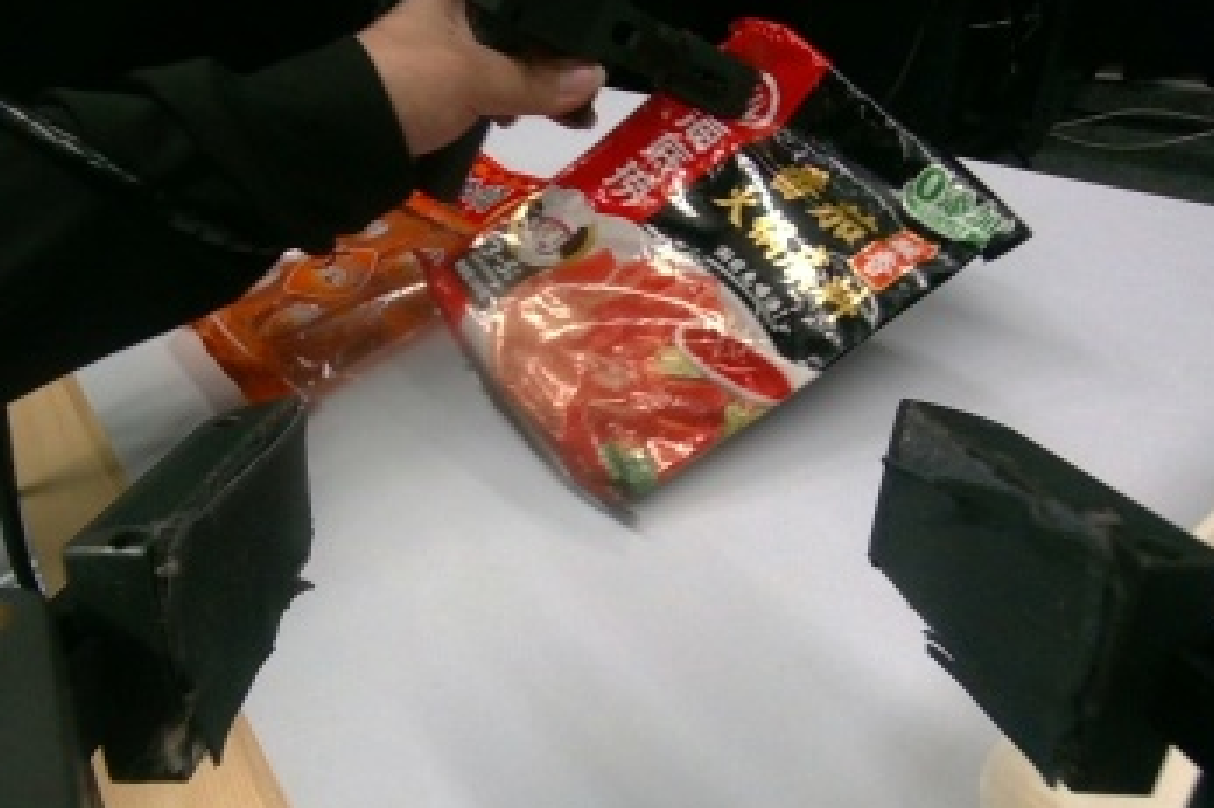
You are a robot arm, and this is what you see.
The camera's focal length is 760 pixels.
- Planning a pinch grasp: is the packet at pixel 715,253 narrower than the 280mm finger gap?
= Yes
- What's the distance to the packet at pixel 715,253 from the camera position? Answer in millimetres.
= 320
